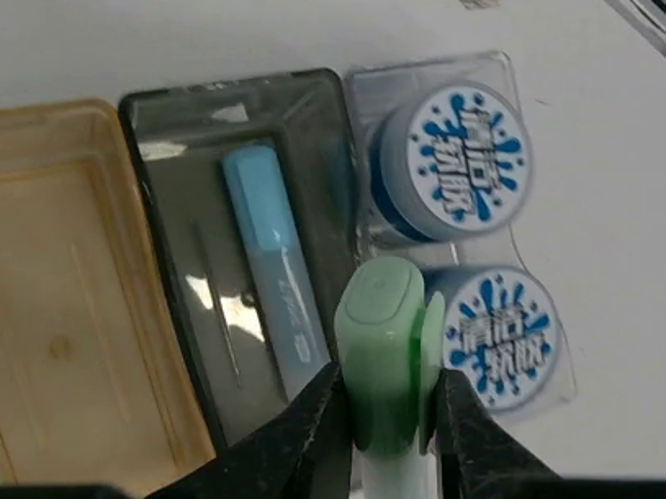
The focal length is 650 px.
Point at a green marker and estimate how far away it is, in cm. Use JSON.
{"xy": [382, 319], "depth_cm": 11.9}
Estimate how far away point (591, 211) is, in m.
0.384
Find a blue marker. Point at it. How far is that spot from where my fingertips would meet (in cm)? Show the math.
Where the fingertips would meet: pixel (396, 381), depth ~ 14.9 cm
Blue marker: pixel (272, 262), depth ~ 28.0 cm
Forward = object depth - fingertip depth = 28.0 - 14.9 = 13.1 cm
Right of the fingertips ~ -5.9 cm
Down from the fingertips ~ -3.7 cm
Straight-line distance = sqrt(forward**2 + right**2 + down**2) = sqrt(13.1**2 + (-5.9)**2 + (-3.7)**2) = 14.8 cm
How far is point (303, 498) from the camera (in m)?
0.089
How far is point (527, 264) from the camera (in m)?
0.363
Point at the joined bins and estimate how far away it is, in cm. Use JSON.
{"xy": [40, 303], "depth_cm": 25.5}
